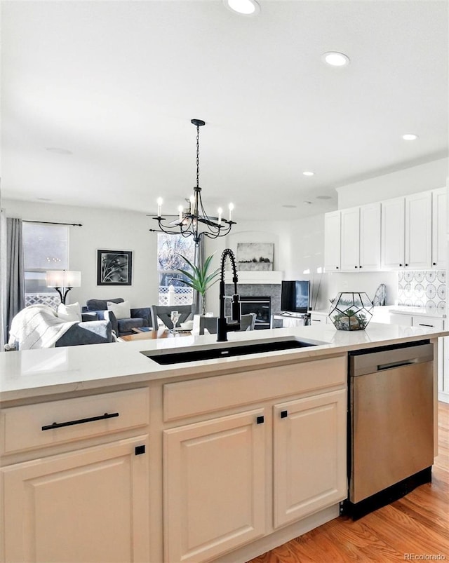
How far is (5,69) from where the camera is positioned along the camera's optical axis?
2395mm

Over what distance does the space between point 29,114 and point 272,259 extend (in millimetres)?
6048

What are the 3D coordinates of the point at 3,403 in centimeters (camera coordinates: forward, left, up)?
(111, 66, -36)

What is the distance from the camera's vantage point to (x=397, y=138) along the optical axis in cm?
345

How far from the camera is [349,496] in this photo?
6.34 feet

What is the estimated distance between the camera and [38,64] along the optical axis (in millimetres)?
2326

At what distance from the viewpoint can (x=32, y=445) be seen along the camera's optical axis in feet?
3.79

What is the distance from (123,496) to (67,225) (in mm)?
6491

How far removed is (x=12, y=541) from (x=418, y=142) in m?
4.06

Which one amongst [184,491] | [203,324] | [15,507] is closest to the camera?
[15,507]

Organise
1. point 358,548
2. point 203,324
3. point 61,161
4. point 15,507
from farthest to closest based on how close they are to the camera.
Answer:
point 61,161, point 203,324, point 358,548, point 15,507

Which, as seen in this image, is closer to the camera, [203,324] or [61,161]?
[203,324]

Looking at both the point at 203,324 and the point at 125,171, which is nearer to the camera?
the point at 203,324

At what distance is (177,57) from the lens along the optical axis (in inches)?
87.7

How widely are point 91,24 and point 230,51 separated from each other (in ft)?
2.49

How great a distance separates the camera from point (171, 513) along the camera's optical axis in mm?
1389

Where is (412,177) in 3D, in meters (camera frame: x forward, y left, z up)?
(4.36, -2.19, 1.22)

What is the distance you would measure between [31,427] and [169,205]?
5770 millimetres

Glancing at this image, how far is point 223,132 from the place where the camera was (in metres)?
3.41

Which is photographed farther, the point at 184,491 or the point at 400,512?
the point at 400,512

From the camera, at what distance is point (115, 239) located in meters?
7.41

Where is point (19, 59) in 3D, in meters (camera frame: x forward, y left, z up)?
(2.28, 1.24, 1.35)

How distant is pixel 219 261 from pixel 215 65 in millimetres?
6168
